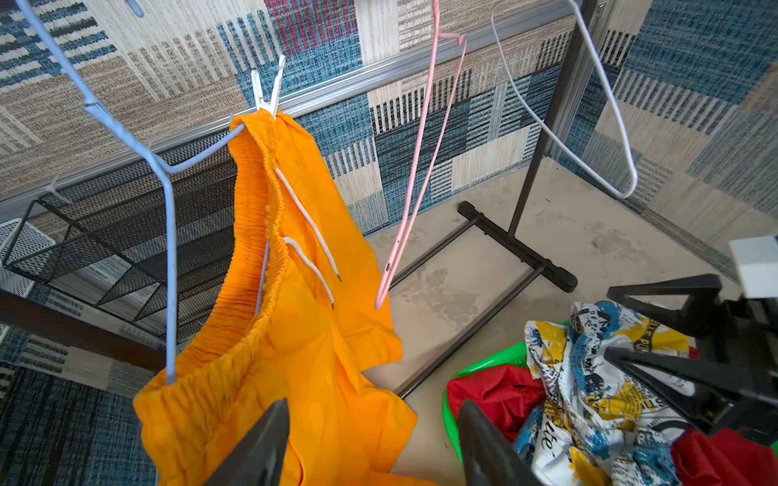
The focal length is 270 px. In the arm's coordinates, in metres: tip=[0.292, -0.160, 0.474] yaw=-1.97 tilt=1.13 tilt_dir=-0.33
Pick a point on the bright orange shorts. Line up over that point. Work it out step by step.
Bright orange shorts: pixel (294, 337)
Spot straight below the gripper: (419, 446)
Gap right in the picture ~ -0.083 m
Gap up in the picture ~ 0.057 m
Picture right, in the arm's axes = (cos(yaw), sin(yaw)) = (cos(-1.97), sin(-1.97)) = (-0.389, -0.921)
Picture up, in the arm's axes = (-sin(yaw), cos(yaw)) = (0.921, -0.389)
Move = gap right * picture right + gap up * picture up = -0.083 * (-0.389, -0.921) + 0.057 * (0.921, -0.389) = (0.085, 0.054) m
Target = tip + move = (0.292, -0.160) + (0.085, 0.054) = (0.377, -0.106) m
Distance to move = sqrt(0.085**2 + 0.054**2) = 0.101 m
Lined up to begin with (within 0.02 m)? 0.101 >= 0.02, so no
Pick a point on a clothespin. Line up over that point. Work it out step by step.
Clothespin: pixel (266, 105)
Spot straight below the gripper: (419, 446)
Gap right in the picture ~ -0.130 m
Gap up in the picture ~ 0.284 m
Picture right, in the arm's axes = (cos(yaw), sin(yaw)) = (cos(-1.97), sin(-1.97)) = (-0.389, -0.921)
Picture up, in the arm's axes = (-sin(yaw), cos(yaw)) = (0.921, -0.389)
Move = gap right * picture right + gap up * picture up = -0.130 * (-0.389, -0.921) + 0.284 * (0.921, -0.389) = (0.312, 0.009) m
Target = tip + move = (0.292, -0.160) + (0.312, 0.009) = (0.604, -0.151) m
Distance to move = sqrt(0.312**2 + 0.009**2) = 0.312 m
Lined up to begin with (within 0.02 m)? 0.312 >= 0.02, so no
